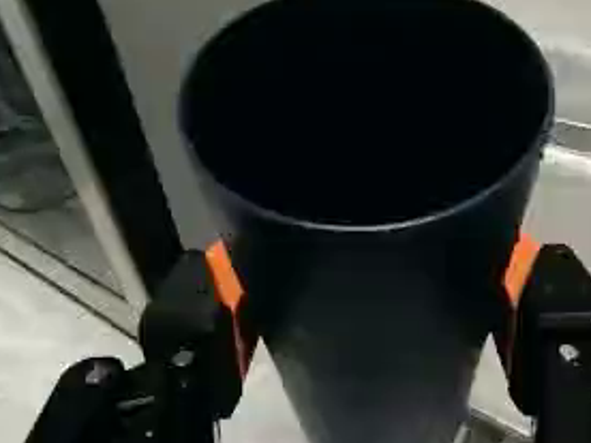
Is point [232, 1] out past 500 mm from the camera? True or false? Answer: False
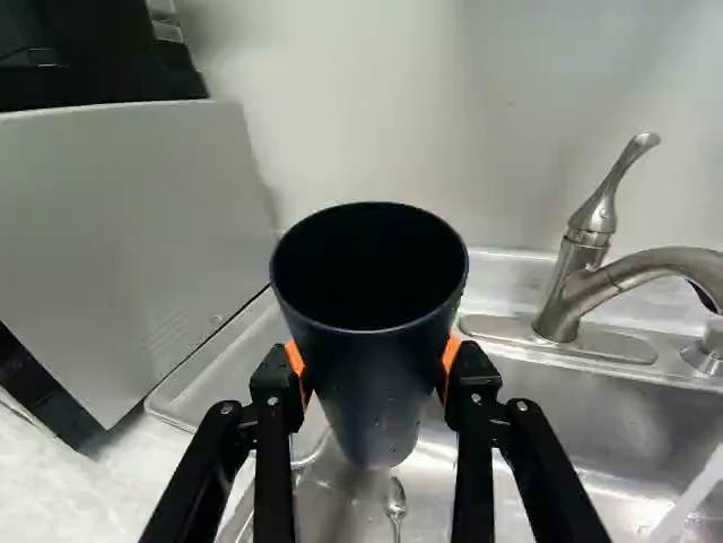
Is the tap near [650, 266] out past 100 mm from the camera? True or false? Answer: True
